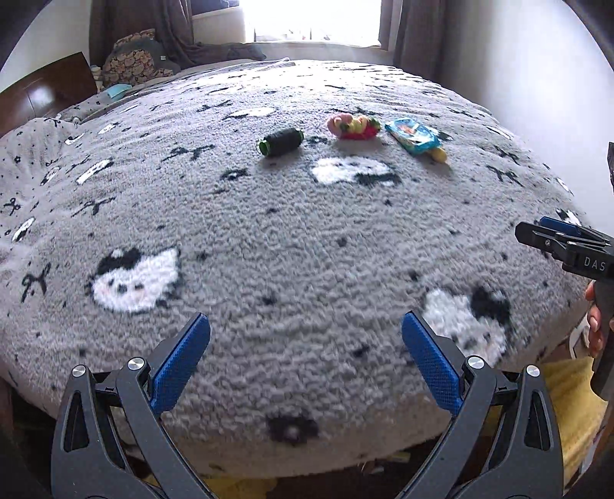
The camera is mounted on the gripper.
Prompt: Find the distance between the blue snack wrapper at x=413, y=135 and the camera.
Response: From the lens, the blue snack wrapper at x=413, y=135 is about 28.3 cm away.

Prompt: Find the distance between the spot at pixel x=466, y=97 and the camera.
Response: From the lens, the spot at pixel x=466, y=97 is about 118.9 cm away.

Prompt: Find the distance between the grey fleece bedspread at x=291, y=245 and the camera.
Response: From the lens, the grey fleece bedspread at x=291, y=245 is about 17.2 cm away.

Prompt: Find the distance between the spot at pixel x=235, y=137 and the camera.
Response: From the lens, the spot at pixel x=235, y=137 is about 30.1 cm away.

